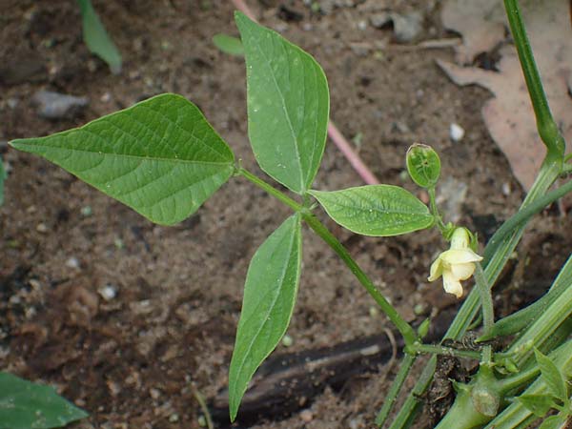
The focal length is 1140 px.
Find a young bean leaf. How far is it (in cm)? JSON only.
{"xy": [146, 156], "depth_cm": 26.6}
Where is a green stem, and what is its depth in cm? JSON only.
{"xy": [340, 254], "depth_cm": 27.5}
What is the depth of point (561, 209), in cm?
39.0
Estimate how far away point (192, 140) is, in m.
0.271
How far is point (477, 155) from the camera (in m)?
0.405
